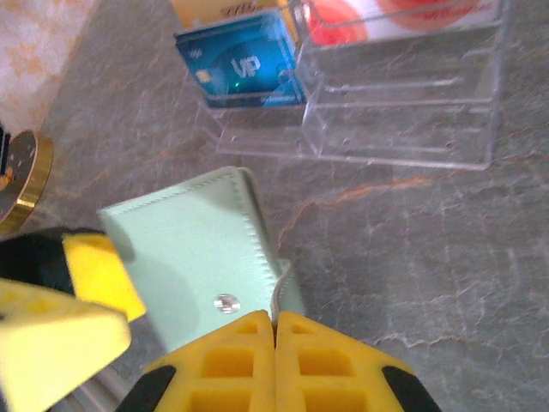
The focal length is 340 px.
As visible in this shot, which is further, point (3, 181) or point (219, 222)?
point (3, 181)

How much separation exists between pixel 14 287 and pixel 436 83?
23.2 centimetres

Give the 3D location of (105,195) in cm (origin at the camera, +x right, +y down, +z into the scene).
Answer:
(-18.4, -0.8, 35.4)

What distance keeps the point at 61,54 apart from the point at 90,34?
0.12m

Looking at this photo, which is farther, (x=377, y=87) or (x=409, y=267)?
(x=377, y=87)

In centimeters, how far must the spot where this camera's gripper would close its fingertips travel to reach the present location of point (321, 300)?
10.7

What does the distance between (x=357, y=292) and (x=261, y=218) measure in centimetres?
8.9

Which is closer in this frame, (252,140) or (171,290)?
(171,290)

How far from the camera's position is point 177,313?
143 mm

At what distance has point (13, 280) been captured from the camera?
16.2 centimetres

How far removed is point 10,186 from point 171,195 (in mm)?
451

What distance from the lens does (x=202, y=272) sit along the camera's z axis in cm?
13.4

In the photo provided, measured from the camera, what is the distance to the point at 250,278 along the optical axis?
0.13 metres

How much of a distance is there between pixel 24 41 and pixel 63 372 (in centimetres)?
65.8

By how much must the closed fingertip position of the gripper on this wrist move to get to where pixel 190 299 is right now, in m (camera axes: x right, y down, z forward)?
(-0.036, 0.004, 0.045)

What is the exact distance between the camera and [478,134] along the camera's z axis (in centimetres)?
17.9

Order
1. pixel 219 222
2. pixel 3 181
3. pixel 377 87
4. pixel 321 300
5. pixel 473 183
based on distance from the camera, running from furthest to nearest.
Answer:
pixel 3 181
pixel 377 87
pixel 321 300
pixel 473 183
pixel 219 222

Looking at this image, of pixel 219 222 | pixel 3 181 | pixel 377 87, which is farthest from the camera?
pixel 3 181

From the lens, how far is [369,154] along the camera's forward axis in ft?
0.69

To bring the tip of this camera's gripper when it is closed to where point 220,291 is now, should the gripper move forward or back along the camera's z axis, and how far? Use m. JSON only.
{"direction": "forward", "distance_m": 0.040}

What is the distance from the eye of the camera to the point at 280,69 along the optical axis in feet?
0.67

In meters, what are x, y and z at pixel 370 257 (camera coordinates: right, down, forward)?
(0.052, 0.031, 0.189)

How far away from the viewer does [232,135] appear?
28.0 cm

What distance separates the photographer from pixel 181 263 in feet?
0.44

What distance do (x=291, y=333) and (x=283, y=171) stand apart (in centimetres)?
17.1

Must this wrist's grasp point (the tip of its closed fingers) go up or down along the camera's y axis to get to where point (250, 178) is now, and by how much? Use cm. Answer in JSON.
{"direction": "up", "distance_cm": 4.5}

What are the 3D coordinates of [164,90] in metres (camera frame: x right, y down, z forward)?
(-0.122, -0.121, 0.359)
